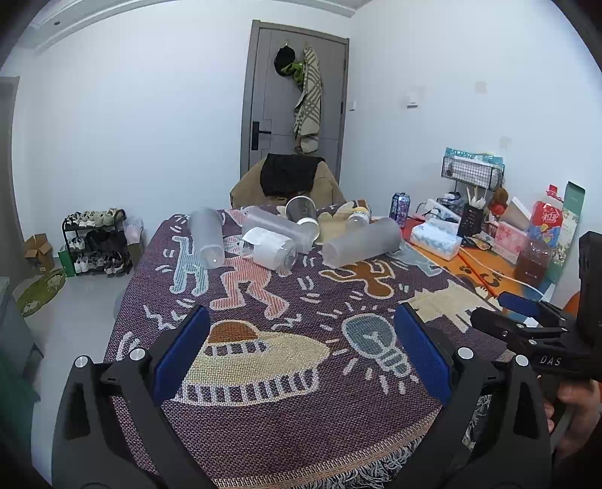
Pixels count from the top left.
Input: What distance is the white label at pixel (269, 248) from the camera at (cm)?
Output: 42.6 centimeters
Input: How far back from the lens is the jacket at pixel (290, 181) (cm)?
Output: 116.4 centimeters
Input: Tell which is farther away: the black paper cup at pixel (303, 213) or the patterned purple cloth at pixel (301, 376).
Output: the black paper cup
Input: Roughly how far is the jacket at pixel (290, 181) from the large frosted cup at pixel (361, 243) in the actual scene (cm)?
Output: 76.9 centimeters
